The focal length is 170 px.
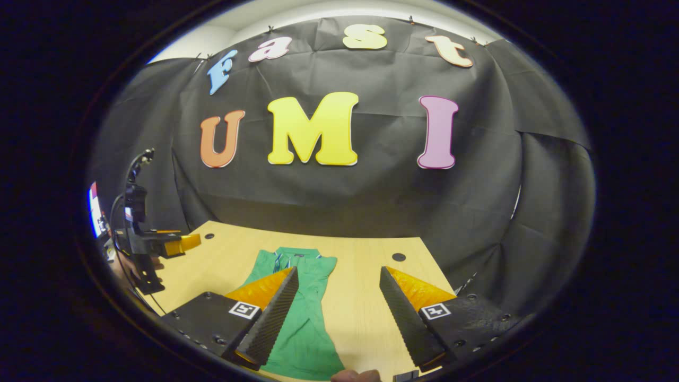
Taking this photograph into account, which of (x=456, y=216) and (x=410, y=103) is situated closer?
(x=410, y=103)

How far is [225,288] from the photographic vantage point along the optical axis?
0.348m

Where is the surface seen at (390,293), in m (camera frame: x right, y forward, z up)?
(0.039, 0.107, -0.086)

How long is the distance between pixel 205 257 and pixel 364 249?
64.8cm

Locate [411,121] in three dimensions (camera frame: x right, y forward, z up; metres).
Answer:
(0.256, 0.516, 0.301)

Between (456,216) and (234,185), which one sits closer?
(456,216)

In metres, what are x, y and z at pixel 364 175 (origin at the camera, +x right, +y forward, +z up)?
(0.087, 0.595, 0.080)

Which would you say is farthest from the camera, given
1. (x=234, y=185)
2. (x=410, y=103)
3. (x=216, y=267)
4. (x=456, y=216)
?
(x=234, y=185)

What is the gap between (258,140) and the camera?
601 millimetres

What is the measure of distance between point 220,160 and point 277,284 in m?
0.770

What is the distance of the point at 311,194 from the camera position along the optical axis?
2.094 feet

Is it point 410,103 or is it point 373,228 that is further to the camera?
point 373,228

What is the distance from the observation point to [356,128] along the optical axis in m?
0.554

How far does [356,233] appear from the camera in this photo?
72.0cm

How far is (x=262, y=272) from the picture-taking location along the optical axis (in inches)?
17.89

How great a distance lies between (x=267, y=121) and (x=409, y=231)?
81.0cm

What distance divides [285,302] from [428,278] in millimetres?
530

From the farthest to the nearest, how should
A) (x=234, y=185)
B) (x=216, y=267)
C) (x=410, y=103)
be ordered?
1. (x=234, y=185)
2. (x=410, y=103)
3. (x=216, y=267)

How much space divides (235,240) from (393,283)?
0.736 metres

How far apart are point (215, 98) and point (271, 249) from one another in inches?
35.98

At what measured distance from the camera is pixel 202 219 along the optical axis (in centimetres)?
73.9

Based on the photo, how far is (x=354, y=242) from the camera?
27.32 inches

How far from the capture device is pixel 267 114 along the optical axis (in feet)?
1.875
